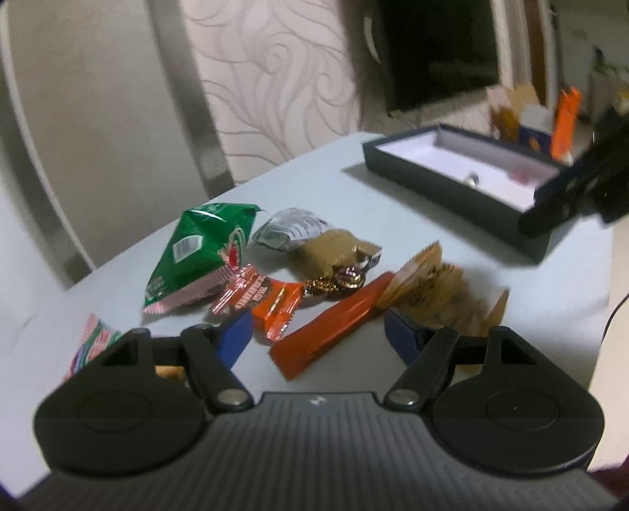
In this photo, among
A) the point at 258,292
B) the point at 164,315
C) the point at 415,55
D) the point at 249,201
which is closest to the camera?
the point at 258,292

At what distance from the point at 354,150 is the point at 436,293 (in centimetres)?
39.1

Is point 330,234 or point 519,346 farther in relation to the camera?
point 330,234

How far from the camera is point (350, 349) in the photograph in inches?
7.46

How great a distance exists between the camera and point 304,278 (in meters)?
0.259

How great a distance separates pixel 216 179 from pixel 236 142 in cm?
10.8

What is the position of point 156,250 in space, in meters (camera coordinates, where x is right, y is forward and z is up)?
(-0.226, 0.362, -0.011)

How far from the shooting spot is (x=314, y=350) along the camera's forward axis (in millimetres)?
185

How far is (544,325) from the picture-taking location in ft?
0.521

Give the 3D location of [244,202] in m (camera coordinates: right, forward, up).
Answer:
(-0.110, 0.423, 0.060)

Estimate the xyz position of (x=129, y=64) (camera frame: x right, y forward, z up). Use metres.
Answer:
(-0.314, 0.341, 0.296)

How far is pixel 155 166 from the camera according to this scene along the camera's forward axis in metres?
0.444

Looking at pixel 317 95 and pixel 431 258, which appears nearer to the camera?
pixel 431 258

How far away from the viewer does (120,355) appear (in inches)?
2.86

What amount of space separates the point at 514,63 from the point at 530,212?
74.73 inches

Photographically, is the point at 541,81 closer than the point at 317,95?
No

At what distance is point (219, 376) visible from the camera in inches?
2.66

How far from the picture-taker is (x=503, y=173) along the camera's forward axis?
1.121 feet

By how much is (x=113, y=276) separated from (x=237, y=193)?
9.23 inches

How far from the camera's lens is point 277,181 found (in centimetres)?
45.8

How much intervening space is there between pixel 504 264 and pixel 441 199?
0.113 metres

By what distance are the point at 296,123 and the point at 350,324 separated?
56.5 cm

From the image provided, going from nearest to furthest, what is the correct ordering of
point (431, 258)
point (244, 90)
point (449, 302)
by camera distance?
1. point (449, 302)
2. point (431, 258)
3. point (244, 90)
